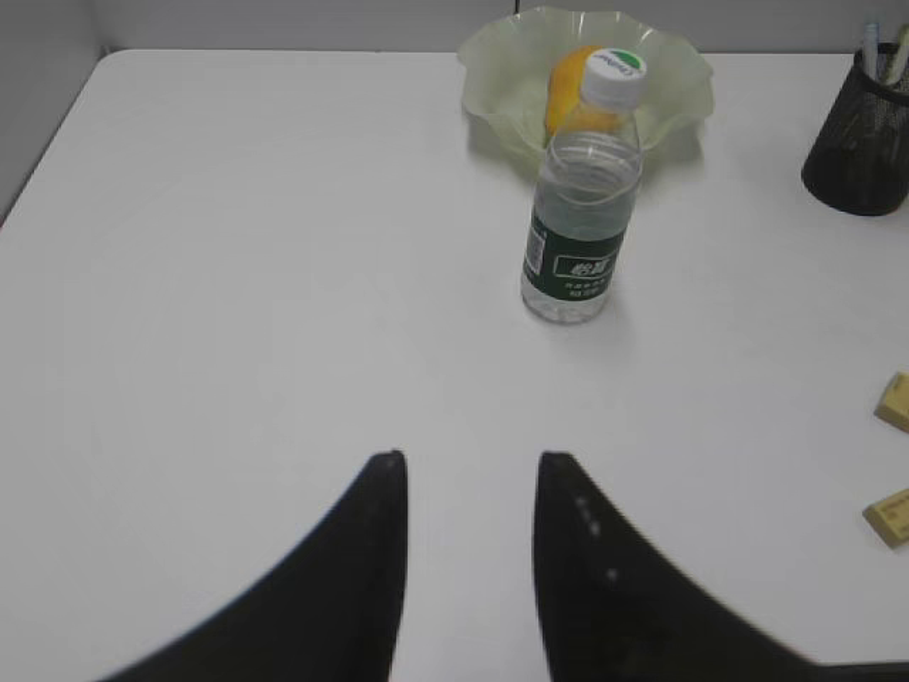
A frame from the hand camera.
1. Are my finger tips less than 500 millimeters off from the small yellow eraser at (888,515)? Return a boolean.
True
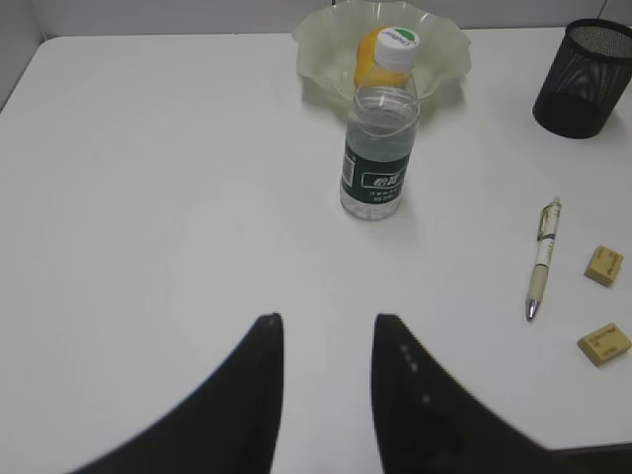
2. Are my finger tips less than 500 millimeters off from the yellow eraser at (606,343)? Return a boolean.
True
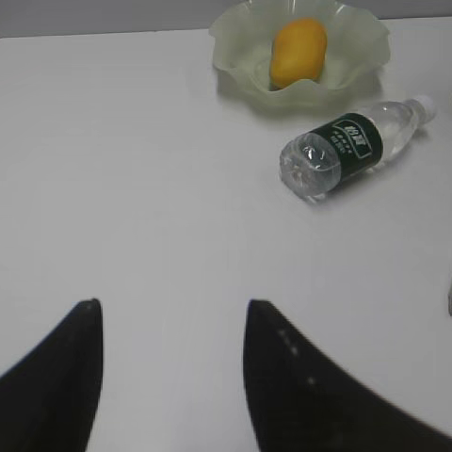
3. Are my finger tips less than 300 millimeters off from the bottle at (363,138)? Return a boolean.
False
